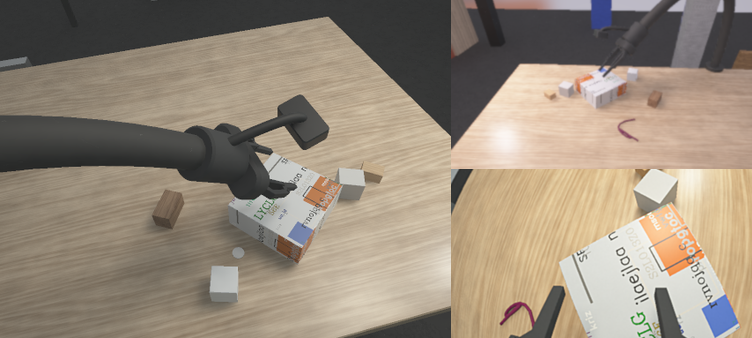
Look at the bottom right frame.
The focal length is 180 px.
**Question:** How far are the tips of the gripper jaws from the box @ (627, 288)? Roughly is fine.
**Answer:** 5 cm

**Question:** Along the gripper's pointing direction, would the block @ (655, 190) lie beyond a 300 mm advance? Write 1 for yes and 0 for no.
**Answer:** 0

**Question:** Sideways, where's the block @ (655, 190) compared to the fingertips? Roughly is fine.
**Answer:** 5 cm to the right

